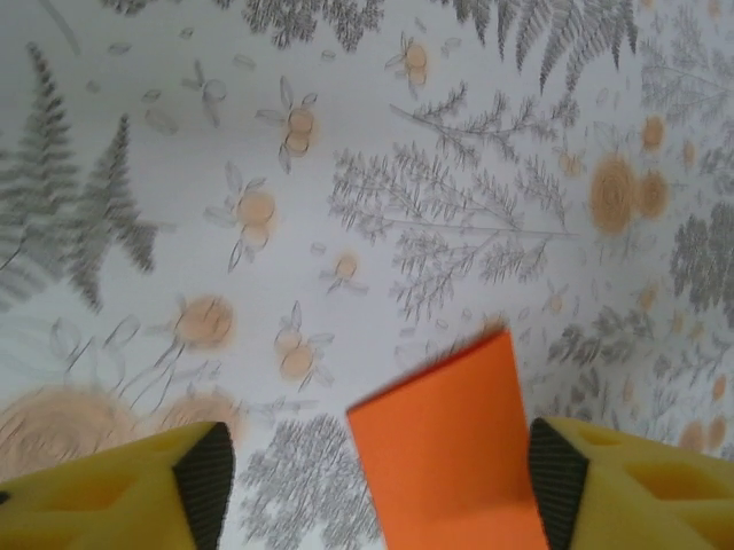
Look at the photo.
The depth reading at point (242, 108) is 157 mm.
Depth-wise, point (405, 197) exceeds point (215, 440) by 108 mm.
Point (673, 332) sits 314 mm from the camera.
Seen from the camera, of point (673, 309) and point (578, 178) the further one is point (673, 309).
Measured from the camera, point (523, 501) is 251 mm away.
